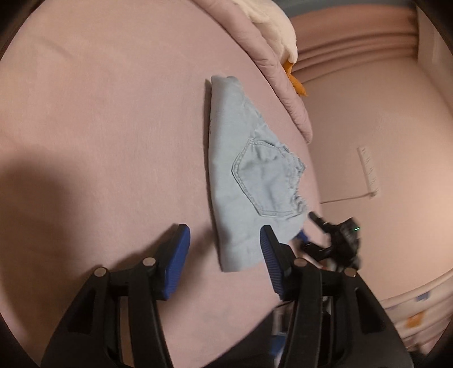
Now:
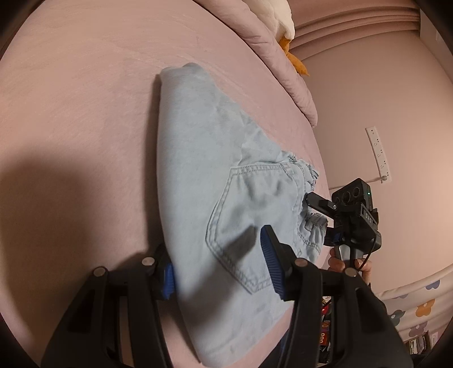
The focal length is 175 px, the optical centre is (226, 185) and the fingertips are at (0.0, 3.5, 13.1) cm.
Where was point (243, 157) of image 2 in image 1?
[255, 136]
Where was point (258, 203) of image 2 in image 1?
[262, 161]
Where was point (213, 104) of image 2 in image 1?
[242, 101]
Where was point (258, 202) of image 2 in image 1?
[262, 161]
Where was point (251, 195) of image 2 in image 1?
[259, 156]
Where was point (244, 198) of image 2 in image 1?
[255, 156]
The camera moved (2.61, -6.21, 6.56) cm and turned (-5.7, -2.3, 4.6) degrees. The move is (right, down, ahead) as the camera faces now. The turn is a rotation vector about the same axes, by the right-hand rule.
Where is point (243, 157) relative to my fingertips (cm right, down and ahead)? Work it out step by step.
Match in image 1: (255, 136)
Lens distortion: small
With the camera's turn undone = (255, 136) rotated by (5.7, 2.3, -4.6) degrees = (258, 114)
Shift in y = 114 − 157 = -43 px
Pixels from centre = 114 − 185 = -71 px
Depth = (focal length × move down − pixels from centre × move ahead) / shift = (175 × (-6.21) − (-71) × 6.56) / (-43) = (-1086.75 − (-465.76)) / (-43) = -620.99 / (-43) = 14.4 cm
Right of the camera = (x − centre x) × depth / focal length = (243 − 226) × 14.4 / 175 = 1.4 cm
Down from the camera = (y − centre y) × depth / focal length = (157 − 185) × 14.4 / 175 = -2.3 cm
Offset = (right, down, depth) − fingertips = (1.4, -2.3, 14.4) − (0.0, 3.5, 13.1) = (1.4, -5.8, 1.3) cm
Would the fingertips close on that exact spot? no
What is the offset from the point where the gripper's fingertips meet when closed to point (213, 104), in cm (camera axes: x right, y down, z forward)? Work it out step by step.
Match in image 1: (242, 101)
Lens distortion: small
With the camera's turn undone = (242, 101) rotated by (5.7, 2.3, -4.6) degrees = (242, 77)
Shift in x = 242 − 213 = 29 px
Pixels from centre = 242 − 226 = 16 px
Depth = (focal length × move right − pixels from centre × move ahead) / shift = (175 × 2.61 − 16 × 6.56) / 29 = (456.75 − 104.96) / 29 = 351.79 / 29 = 12.1 cm
Right of the camera ≈ -0.9 cm
Down from the camera ≈ -6.1 cm
Offset = (right, down, depth) − fingertips = (-0.9, -6.1, 12.1) − (0.0, 3.5, 13.1) = (-0.9, -9.6, -1.0) cm
Would the fingertips close on that exact spot? no
